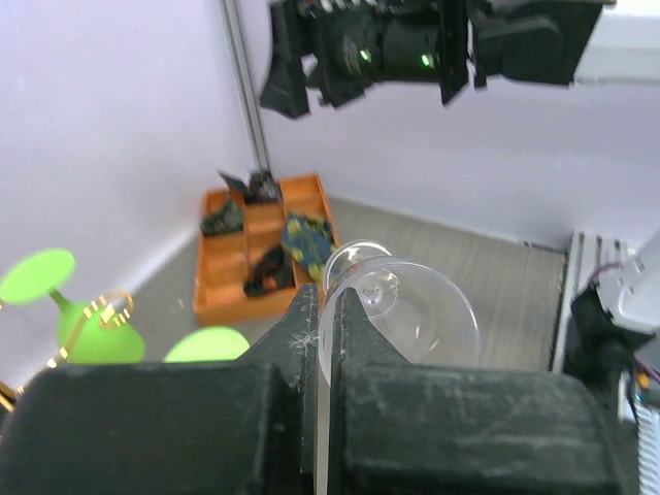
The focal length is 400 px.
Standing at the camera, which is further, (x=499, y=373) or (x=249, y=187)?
(x=249, y=187)

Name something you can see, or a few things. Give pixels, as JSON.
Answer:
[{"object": "wine glass", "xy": [413, 310]}]

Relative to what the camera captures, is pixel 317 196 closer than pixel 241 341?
No

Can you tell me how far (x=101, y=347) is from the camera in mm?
474

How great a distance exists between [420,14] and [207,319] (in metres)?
0.548

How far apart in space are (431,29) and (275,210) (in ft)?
1.964

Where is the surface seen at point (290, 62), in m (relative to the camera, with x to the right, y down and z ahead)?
(-0.035, -0.165, 0.353)

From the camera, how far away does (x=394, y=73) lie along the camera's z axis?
0.331 metres

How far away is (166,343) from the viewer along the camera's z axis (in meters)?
0.669

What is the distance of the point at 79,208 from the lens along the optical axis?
0.656m

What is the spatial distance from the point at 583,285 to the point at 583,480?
775 mm

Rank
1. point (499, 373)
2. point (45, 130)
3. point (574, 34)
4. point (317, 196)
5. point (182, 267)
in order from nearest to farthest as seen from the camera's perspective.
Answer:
point (499, 373) → point (574, 34) → point (45, 130) → point (182, 267) → point (317, 196)

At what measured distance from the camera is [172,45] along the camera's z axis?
729 mm

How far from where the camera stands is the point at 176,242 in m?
0.857

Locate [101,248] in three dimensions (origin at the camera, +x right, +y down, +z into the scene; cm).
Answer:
(-40.4, -0.3, 70.8)

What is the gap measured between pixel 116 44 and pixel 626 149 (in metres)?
0.835

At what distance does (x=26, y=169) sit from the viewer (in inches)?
22.49

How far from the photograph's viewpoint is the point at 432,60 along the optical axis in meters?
0.302
